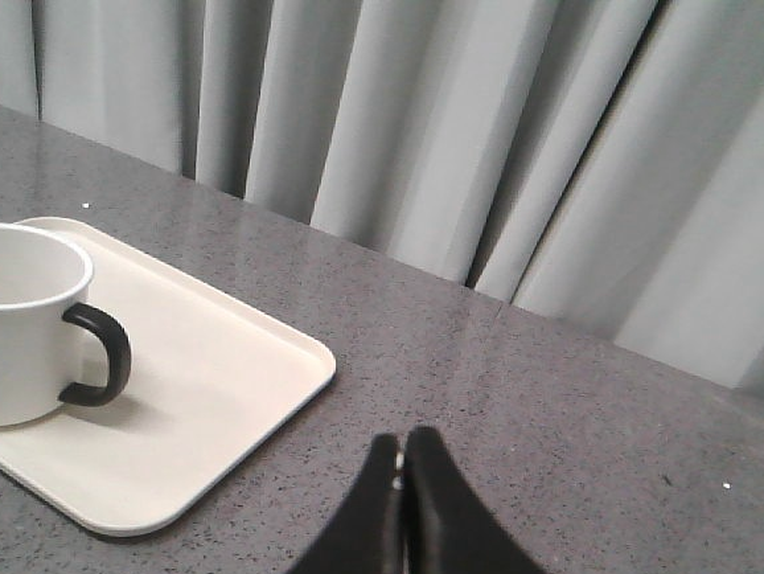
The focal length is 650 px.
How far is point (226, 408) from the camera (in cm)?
43.6
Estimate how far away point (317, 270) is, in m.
0.638
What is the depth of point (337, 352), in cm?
52.8
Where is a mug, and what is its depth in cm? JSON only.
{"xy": [36, 271], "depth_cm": 40.7}
